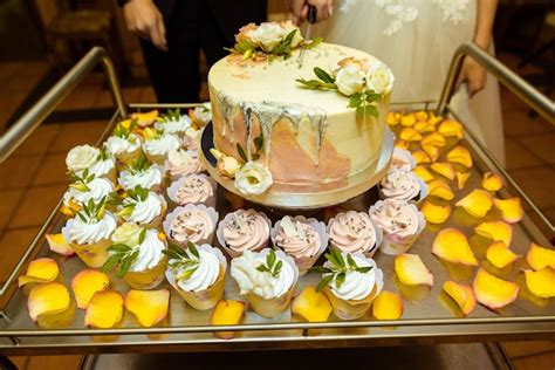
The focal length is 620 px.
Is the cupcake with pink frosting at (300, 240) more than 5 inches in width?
no
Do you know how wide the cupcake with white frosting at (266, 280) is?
3.1 inches
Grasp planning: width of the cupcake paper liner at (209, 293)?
3.1 inches
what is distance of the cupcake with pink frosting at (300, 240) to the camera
33.7 inches
